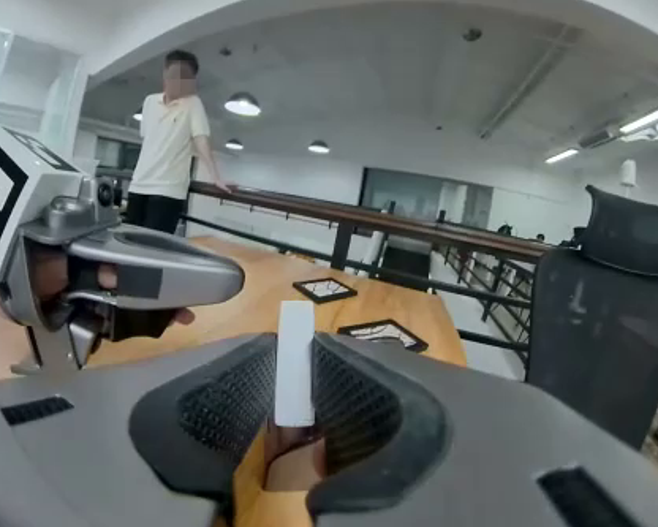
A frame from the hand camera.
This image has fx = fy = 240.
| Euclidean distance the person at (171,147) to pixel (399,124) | 5.39 metres |
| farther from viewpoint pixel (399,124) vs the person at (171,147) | Pixel (399,124) |
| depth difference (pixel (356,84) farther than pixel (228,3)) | 2.70 metres |
